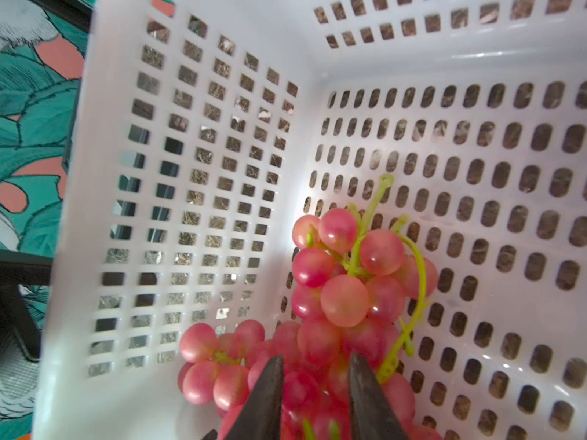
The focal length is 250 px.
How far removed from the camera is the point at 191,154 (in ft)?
0.406

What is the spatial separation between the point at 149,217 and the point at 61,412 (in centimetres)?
8.1

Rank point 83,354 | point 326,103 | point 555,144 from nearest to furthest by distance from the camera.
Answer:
point 555,144
point 83,354
point 326,103

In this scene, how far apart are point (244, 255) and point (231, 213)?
0.027 m

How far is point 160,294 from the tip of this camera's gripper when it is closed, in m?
0.080

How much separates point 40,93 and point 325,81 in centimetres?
50.0

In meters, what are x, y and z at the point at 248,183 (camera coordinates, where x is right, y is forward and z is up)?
(-0.026, 0.147, 0.019)

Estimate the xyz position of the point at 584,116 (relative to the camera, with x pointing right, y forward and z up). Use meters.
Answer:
(0.109, 0.084, 0.036)

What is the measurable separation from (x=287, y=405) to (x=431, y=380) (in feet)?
0.225

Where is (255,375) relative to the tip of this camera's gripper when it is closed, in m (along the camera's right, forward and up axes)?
(-0.025, 0.015, -0.011)

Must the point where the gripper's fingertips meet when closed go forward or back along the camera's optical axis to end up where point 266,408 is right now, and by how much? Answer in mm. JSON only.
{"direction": "back", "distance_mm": 27}

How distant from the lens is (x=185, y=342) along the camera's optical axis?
0.132 meters

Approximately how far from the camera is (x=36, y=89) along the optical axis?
1.378 feet

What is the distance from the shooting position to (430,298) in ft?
0.371

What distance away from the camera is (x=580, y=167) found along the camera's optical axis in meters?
0.084

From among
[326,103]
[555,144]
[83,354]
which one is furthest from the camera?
[326,103]

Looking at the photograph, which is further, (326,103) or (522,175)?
(326,103)

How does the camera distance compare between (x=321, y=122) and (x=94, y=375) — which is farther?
(x=321, y=122)

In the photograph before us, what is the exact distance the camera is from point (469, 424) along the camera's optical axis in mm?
99

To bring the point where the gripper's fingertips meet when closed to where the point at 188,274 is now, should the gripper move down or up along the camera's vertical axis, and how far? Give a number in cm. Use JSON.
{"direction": "up", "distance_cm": 2.6}

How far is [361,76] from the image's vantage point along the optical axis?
14.5cm

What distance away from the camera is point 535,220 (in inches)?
3.63

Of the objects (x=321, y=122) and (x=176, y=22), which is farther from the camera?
(x=321, y=122)

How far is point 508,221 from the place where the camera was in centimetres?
9.8

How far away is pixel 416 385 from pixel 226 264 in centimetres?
11.7

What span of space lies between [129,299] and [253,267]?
0.066 meters

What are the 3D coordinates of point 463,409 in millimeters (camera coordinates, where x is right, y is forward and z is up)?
(75, 101, -78)
